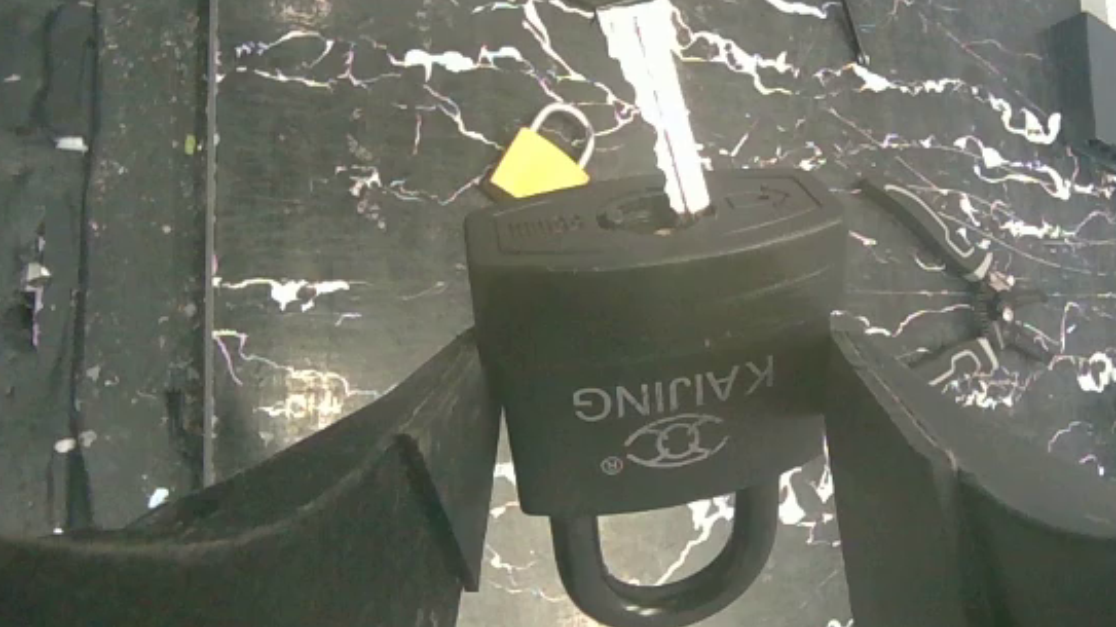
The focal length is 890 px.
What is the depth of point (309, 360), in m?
0.310
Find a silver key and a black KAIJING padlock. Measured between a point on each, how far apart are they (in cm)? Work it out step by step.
Silver key: pixel (638, 27), depth: about 12.7 cm
Black KAIJING padlock: pixel (650, 319), depth: about 12.3 cm
Difference across the image: about 4.1 cm
Depth difference = 12.7 - 12.3 = 0.4 cm
Straight-line distance = sqrt(difference across the image^2 + depth difference^2) = sqrt(4.1^2 + 0.4^2) = 4.1 cm
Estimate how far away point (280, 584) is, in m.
0.062
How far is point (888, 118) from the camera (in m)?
0.521
